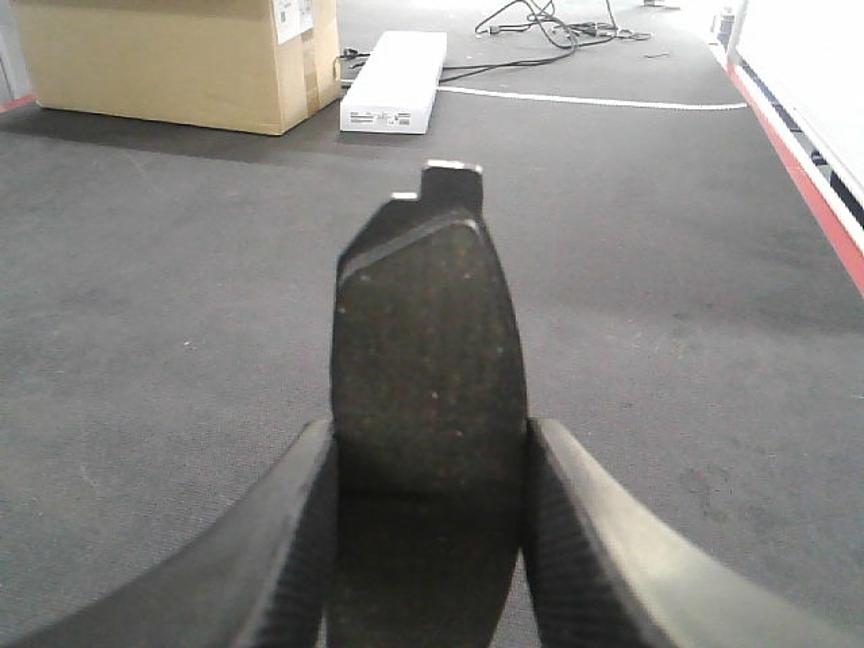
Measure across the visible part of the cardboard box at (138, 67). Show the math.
Actual size ≈ 50.0 cm
Edge pixels: (29, 67), (335, 67)
Apparent size = 335 − 29 = 306 px
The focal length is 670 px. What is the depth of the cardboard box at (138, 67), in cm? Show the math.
Depth = focal length × actual size ÷ apparent size = 670 × 50.0 ÷ 306 = 109.5 cm
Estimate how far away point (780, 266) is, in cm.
71.9
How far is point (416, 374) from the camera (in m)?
0.120
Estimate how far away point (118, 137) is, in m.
1.043
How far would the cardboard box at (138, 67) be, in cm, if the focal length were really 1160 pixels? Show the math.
Depth = focal length × actual size ÷ apparent size = 1160 × 50.0 ÷ 306 = 189.5 cm
